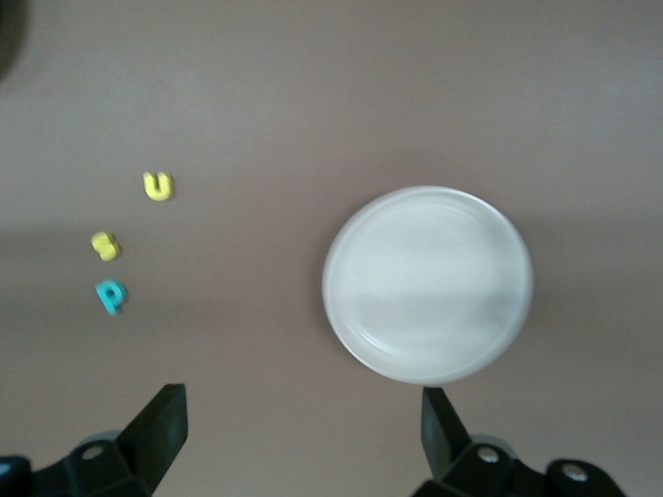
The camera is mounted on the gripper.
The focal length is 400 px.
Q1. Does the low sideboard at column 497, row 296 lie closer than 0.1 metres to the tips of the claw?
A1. not found

Q2. Give the pixel coordinates of a beige plate.
A2. column 426, row 282

